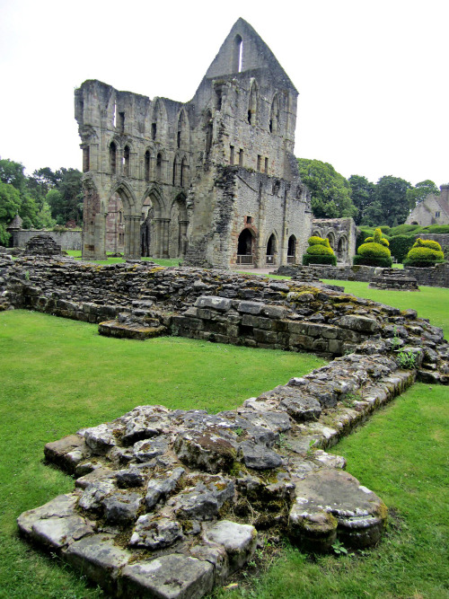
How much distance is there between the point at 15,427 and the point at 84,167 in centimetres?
3186

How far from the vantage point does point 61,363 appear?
668cm

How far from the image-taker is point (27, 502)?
123 inches

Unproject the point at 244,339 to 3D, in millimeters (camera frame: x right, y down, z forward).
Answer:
(401, 784, 8492)

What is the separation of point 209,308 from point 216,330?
0.49 metres

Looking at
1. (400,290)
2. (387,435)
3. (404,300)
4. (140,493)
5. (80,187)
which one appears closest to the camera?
(140,493)

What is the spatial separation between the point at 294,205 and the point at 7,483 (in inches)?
1343

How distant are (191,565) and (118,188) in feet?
114

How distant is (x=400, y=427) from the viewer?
15.0ft

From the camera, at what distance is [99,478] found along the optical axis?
317 centimetres

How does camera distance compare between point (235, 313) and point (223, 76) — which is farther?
point (223, 76)

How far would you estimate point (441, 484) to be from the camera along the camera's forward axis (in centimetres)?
347

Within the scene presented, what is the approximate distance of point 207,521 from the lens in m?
2.70

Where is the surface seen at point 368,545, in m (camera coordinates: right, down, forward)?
(0.93, 1.58, 2.75)

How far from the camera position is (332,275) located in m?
26.1

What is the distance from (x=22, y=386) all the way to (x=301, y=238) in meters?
33.6

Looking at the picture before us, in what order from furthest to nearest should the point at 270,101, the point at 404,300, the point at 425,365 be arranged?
the point at 270,101 > the point at 404,300 > the point at 425,365

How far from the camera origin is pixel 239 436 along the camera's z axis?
3.58 meters

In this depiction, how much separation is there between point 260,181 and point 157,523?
29.3 m

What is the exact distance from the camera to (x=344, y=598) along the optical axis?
7.76 feet

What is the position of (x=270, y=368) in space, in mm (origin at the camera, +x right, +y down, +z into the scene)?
(726, 1086, 6723)

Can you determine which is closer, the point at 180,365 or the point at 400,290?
the point at 180,365

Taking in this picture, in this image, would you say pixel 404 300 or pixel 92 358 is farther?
pixel 404 300
